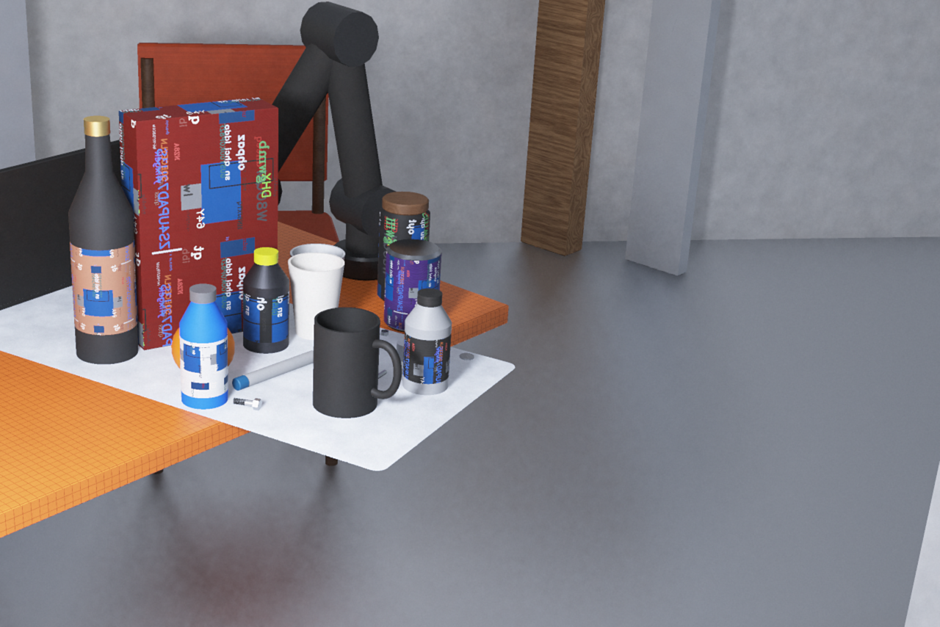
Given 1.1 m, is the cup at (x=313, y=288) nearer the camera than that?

No.

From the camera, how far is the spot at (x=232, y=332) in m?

1.82

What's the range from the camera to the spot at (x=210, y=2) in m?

4.03

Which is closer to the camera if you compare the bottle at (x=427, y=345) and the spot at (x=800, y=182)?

bottle at (x=427, y=345)

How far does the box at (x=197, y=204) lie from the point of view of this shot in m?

1.73

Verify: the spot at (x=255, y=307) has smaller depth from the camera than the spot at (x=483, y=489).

Yes.

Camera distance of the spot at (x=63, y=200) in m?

1.85

